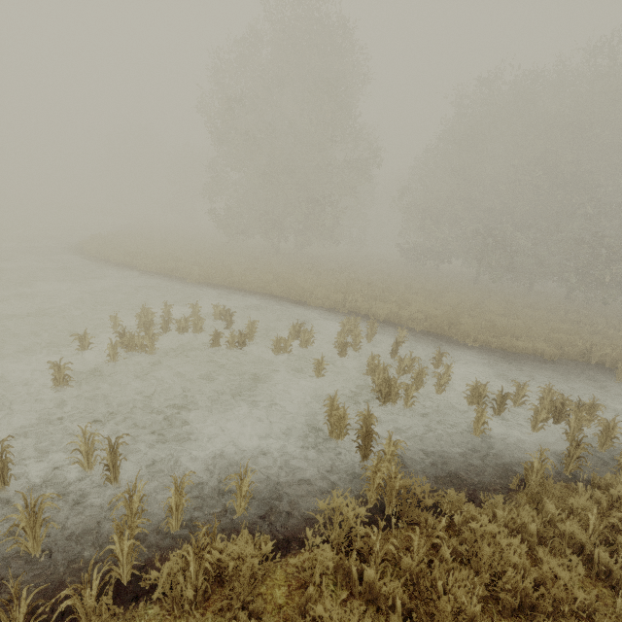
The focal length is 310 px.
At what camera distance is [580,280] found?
845 inches

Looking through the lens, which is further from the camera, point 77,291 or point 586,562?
point 77,291

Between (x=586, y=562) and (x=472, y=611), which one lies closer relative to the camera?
(x=472, y=611)

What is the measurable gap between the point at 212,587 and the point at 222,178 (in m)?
28.7

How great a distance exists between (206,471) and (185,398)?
2.29 meters

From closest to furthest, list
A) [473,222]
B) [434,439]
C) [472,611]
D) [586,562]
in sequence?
1. [472,611]
2. [586,562]
3. [434,439]
4. [473,222]

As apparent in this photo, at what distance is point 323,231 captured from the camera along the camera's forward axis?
29.2m

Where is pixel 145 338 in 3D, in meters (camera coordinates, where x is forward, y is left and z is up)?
(8.10, 4.32, -0.72)

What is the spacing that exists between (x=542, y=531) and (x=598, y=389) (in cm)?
831

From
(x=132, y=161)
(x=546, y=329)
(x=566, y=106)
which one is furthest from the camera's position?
(x=132, y=161)

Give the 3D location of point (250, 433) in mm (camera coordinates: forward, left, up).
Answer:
(5828, 1138, -2304)

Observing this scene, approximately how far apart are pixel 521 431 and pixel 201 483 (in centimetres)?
685

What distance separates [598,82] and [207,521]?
3092 cm

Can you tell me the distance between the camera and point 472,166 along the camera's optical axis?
27.8m

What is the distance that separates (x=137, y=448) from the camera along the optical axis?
5.11 meters

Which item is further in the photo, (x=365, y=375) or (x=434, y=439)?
(x=365, y=375)

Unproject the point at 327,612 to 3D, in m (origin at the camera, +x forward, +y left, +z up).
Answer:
(2.75, -0.14, -2.66)

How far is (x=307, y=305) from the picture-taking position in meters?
14.6

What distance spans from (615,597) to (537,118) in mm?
28342

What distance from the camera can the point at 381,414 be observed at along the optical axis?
23.0 feet

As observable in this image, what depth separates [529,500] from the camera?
16.3 feet
